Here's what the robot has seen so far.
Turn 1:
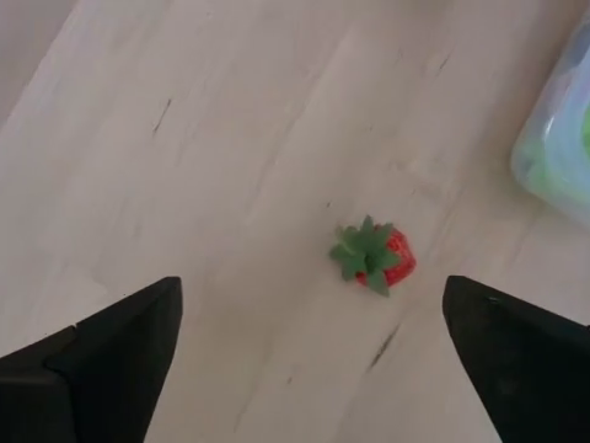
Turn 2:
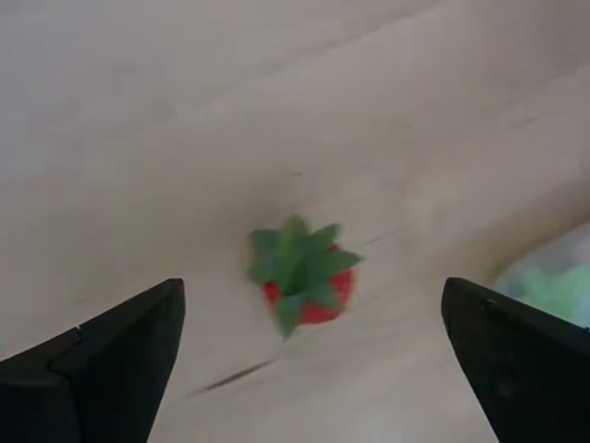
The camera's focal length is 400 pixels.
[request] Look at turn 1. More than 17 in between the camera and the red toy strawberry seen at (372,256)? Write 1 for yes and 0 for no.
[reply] 0
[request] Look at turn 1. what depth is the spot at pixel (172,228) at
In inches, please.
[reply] 8.3 in.
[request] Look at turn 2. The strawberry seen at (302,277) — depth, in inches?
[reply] 5.7 in.
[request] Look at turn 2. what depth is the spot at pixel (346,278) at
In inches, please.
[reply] 6.0 in.
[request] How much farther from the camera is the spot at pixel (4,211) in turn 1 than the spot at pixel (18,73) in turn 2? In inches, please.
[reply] 3.3 in.
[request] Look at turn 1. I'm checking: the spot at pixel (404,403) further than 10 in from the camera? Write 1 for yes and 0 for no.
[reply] 0
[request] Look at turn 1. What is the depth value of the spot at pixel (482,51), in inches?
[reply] 9.4 in.
